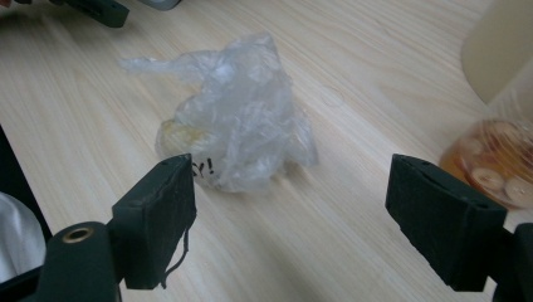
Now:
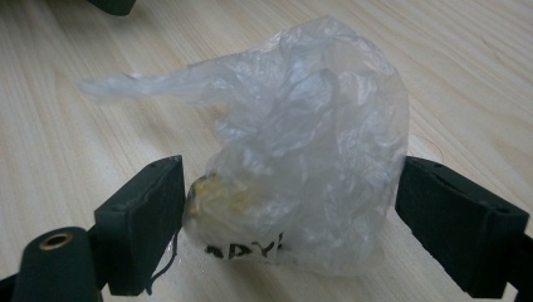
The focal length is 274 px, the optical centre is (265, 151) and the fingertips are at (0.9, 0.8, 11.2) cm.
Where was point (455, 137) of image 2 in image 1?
[353, 85]
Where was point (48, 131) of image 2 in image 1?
[73, 109]
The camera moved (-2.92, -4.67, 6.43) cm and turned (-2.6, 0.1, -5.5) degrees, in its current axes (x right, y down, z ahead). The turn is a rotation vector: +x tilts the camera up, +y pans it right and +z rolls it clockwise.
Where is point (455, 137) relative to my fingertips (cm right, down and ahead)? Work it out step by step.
In image 1: (353, 85)
Lens distortion: small
With the camera's turn undone = (353, 85) rotated by (2.6, -0.1, 5.5) degrees = (360, 81)
Disparity in x = 360 - 455 = -95 px
Pixels from centre = 360 - 265 = 95 px
Depth = (focal length * move right - pixels from centre * move ahead) / disparity = (274 * (-2.92) - 95 * 6.43) / (-95) = (-800.08 - 610.85) / (-95) = -1410.93 / (-95) = 14.9 cm
Right of the camera = (x - centre x) * depth / focal length = (455 - 265) * 14.9 / 274 = 10.3 cm
Down from the camera = (y - centre y) * depth / focal length = (137 - 151) * 14.9 / 274 = -0.8 cm
Offset = (right, down, depth) - fingertips = (10.3, -0.8, 14.9) - (0.9, 0.8, 11.2) = (9.4, -1.6, 3.7) cm
Between the fingers? no
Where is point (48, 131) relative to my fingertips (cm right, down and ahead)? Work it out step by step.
In image 1: (73, 109)
Lens distortion: small
With the camera's turn undone = (73, 109) rotated by (2.6, -0.1, 5.5) degrees = (76, 78)
Disparity in y = 78 - 131 = -53 px
Pixels from centre = 78 - 151 = -73 px
Depth = (focal length * move down - pixels from centre * move ahead) / disparity = (274 * (-4.67) - (-73) * 6.43) / (-53) = (-1279.58 - (-469.39)) / (-53) = -810.19 / (-53) = 15.3 cm
Right of the camera ≈ -12.3 cm
Down from the camera ≈ -1.1 cm
Offset = (right, down, depth) - fingertips = (-12.3, -1.1, 15.3) - (0.9, 0.8, 11.2) = (-13.2, -1.9, 4.1) cm
Between the fingers? no
